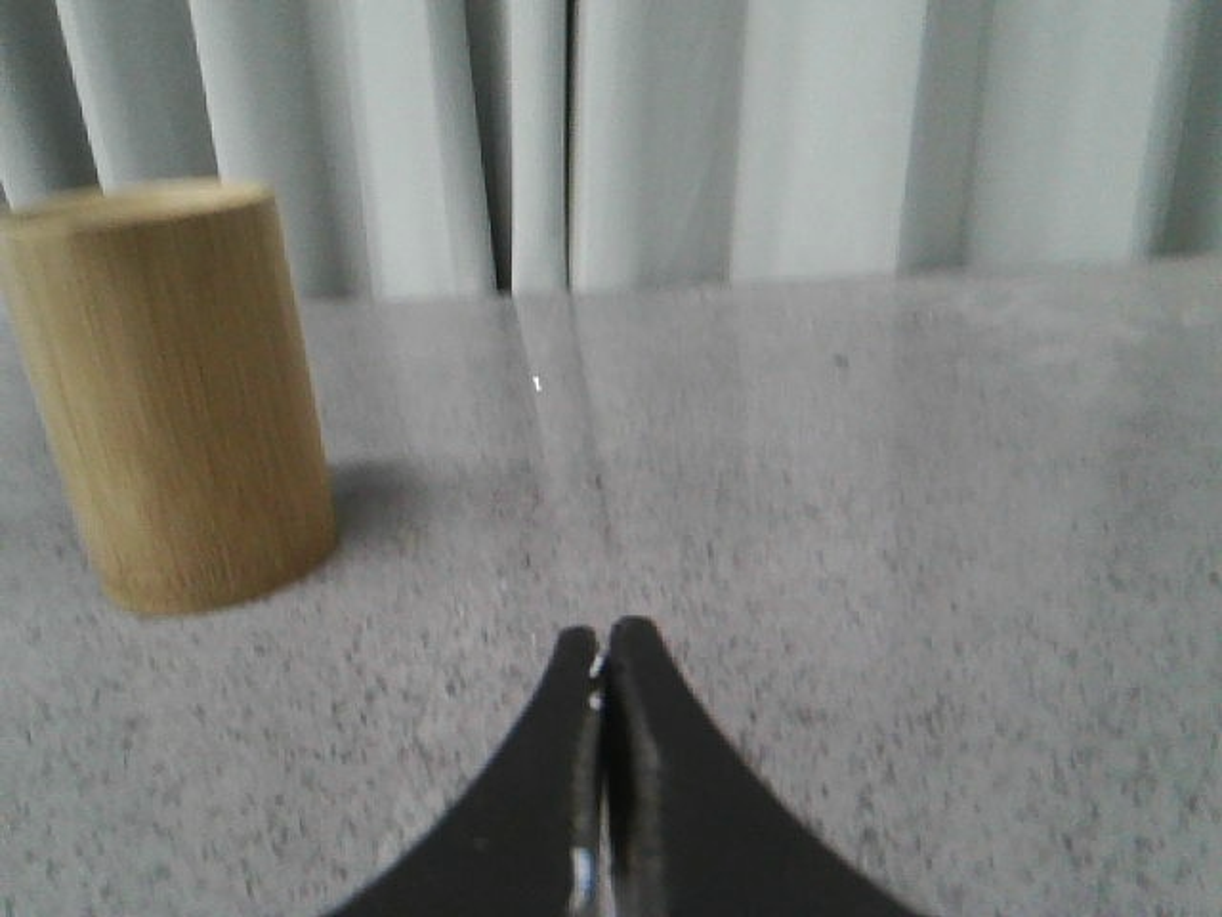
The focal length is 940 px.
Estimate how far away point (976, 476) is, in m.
0.364
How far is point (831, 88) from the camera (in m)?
0.636
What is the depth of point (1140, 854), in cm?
19.9
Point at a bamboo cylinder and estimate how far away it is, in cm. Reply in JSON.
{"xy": [170, 390], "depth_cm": 27.4}
